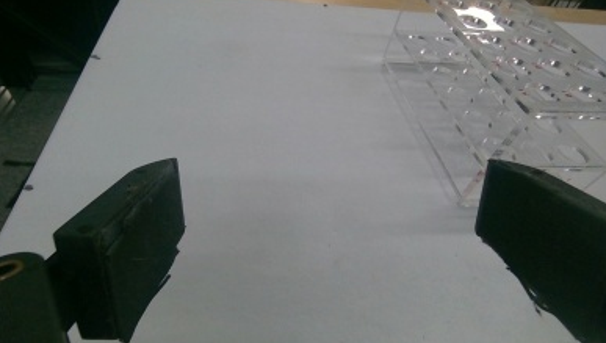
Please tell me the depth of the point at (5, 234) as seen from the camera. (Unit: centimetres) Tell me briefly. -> Somewhere near 15cm.
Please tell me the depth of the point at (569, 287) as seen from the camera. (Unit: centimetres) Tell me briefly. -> Somewhere near 7cm.
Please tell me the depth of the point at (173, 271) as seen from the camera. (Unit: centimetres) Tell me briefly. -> Somewhere near 15cm.
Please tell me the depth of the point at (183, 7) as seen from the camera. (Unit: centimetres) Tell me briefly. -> Somewhere near 32cm.
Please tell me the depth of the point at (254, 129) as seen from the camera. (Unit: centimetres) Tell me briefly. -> Somewhere near 22cm.
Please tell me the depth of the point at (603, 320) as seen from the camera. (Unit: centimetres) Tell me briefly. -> Somewhere near 7cm.
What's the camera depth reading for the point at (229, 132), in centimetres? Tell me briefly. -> Estimated at 22cm.
